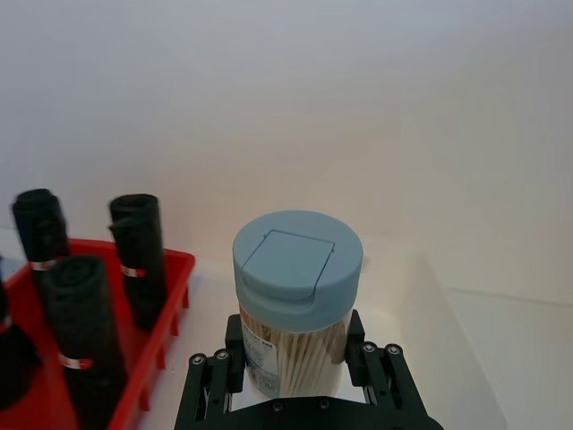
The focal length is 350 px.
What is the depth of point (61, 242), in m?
0.36
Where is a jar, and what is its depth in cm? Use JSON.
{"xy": [297, 259], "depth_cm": 11.8}
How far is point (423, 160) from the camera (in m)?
0.46
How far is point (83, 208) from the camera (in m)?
0.53
